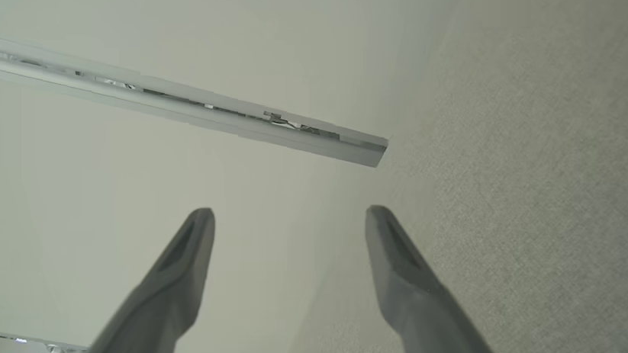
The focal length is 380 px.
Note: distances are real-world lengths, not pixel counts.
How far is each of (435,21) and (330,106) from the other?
229mm

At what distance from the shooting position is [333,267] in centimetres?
54.2

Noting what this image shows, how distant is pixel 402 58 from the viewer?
684 millimetres

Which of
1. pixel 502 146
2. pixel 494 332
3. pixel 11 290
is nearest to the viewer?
pixel 494 332

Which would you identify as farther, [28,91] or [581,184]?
[28,91]

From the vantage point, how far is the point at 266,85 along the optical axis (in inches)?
27.80

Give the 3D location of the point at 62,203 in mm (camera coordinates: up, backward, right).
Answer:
(-62, -833, -587)

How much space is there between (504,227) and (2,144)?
920mm

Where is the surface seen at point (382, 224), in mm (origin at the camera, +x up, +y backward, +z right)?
(-13, -101, 18)

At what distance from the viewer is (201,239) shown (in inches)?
3.62

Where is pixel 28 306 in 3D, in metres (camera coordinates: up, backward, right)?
(-0.387, -1.036, -0.845)

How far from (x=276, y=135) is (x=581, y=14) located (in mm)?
592

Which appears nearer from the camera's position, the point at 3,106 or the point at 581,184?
the point at 581,184

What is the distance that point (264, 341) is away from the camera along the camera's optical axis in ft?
3.881

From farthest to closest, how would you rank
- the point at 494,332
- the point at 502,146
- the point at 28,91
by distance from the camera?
the point at 28,91 → the point at 502,146 → the point at 494,332

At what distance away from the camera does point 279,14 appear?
2.070ft

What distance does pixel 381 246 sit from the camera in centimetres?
9.4

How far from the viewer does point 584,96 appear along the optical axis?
0.200 metres

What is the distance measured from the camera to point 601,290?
0.542 ft

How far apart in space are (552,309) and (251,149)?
0.655 m

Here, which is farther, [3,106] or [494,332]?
[3,106]

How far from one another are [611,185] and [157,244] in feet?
3.046

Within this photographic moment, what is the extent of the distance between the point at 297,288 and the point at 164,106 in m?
0.604
